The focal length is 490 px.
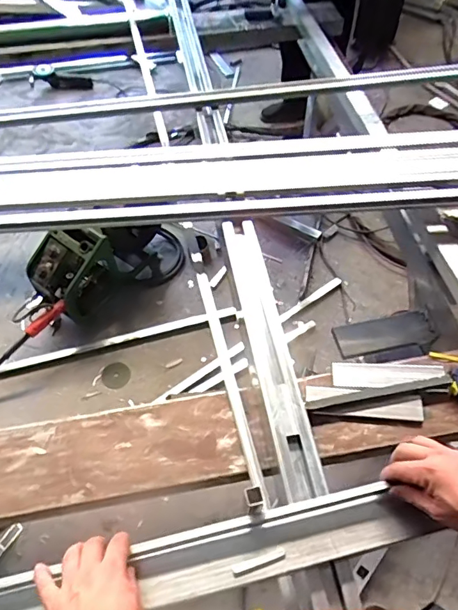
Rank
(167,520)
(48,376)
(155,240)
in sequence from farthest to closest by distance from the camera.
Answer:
(155,240) > (48,376) > (167,520)

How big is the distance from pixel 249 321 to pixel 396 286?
3.539ft

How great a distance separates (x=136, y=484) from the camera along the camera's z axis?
77.3 centimetres

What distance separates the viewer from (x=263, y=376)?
2.508 feet

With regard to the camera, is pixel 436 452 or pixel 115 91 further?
pixel 115 91

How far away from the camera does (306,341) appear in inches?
65.77

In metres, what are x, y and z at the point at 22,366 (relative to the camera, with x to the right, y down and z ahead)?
(-0.691, 0.206, 1.628)

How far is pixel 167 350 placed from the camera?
1667mm

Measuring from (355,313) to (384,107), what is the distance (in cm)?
108.1

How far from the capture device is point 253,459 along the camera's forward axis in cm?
78.8

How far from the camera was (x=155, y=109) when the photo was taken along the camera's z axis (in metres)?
1.299

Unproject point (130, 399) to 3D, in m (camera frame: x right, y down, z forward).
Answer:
(-0.311, 0.299, 1.535)

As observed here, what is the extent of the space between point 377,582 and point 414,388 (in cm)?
73.0

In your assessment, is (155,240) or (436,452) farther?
(155,240)

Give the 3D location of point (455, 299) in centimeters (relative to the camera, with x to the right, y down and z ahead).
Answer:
(46.3, -1.1, 99.7)

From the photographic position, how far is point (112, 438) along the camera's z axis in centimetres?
81.4

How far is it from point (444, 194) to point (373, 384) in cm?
41.6

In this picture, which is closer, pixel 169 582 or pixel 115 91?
pixel 169 582

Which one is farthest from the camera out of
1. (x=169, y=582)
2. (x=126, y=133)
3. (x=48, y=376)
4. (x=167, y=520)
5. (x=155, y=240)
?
(x=126, y=133)

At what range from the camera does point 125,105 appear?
1.249 m

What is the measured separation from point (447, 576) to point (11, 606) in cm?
112.6

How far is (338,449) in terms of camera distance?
800 mm

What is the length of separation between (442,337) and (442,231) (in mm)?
240
